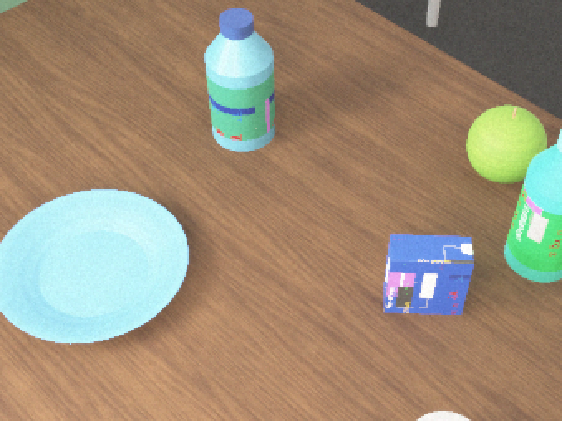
1. How far is the box at (426, 274) located from pixel (451, 289)? In mm, please. A rough figure will do. Return JSON.
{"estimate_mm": 29}
2. Give the depth of the box at (426, 274) relative to the camera. In mm, please. A rough figure will do. Return JSON.
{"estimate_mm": 669}
3. Depth reading at pixel (47, 110)? In mm, please. A rough figure will do. Return JSON.
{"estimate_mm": 890}
4. Depth order question: does pixel (508, 367) come after pixel (479, 221) going away from the camera? Return JSON.
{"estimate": false}
5. Is it more than 400 millimeters from the camera to pixel (96, 275)? Return JSON.
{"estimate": true}
